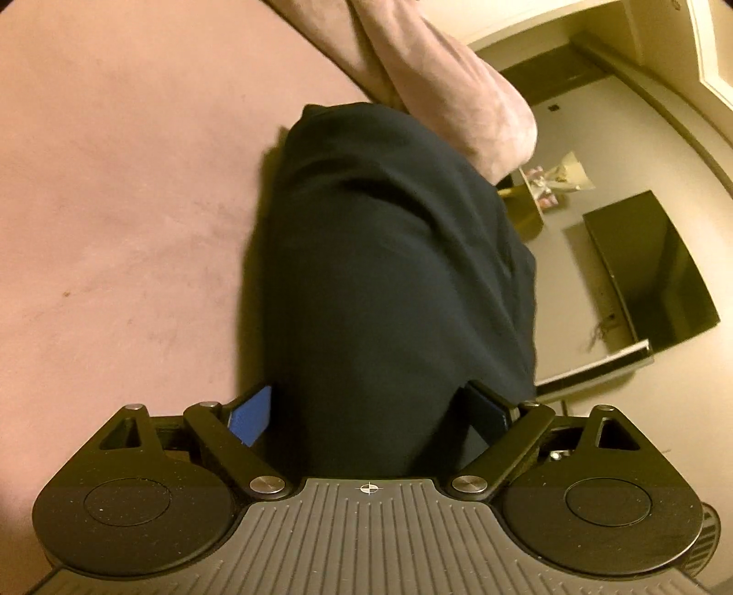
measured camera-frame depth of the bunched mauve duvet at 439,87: 47.5 centimeters.
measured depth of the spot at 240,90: 23.6 centimeters.
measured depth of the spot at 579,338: 161.8 centimeters.
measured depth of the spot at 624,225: 153.7 centimeters.
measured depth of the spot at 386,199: 18.9 centimeters.
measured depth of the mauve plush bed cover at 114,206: 12.7 centimeters.
